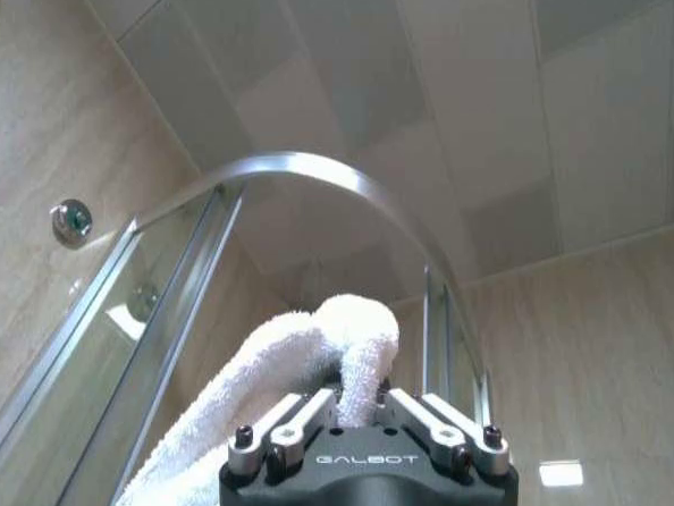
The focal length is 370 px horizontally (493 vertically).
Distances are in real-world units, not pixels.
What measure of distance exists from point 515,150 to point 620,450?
0.680 meters

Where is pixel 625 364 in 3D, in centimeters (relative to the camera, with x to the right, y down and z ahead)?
(82.6, 24.0, 104.3)

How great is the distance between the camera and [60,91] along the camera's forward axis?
3.329 ft

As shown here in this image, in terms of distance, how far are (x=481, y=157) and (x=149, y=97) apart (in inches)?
43.90

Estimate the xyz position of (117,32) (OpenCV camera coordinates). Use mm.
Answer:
(-689, -518, 1161)

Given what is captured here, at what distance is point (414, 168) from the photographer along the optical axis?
4.062 ft

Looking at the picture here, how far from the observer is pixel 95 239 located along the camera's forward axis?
101.9 centimetres

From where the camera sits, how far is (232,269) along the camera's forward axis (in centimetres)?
149.3

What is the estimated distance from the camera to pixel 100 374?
3.067 feet

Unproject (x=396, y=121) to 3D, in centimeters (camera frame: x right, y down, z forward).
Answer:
(18.6, -30.6, 116.3)

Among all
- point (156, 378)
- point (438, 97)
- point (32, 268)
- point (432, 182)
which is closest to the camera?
point (156, 378)

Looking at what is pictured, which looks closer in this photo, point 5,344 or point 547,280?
point 5,344

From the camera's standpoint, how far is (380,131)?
1.187m

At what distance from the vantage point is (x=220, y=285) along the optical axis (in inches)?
56.24

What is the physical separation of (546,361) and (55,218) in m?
1.447

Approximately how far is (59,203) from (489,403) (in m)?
1.315

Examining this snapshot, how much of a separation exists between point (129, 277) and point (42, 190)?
26.3cm

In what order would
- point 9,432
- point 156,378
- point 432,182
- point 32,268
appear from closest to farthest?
point 156,378 < point 9,432 < point 32,268 < point 432,182

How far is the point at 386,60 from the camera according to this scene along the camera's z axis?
107.3cm

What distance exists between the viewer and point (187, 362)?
122.8 centimetres

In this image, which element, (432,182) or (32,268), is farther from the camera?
(432,182)

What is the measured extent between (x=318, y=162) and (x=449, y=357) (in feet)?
1.556

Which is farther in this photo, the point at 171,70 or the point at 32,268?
the point at 171,70
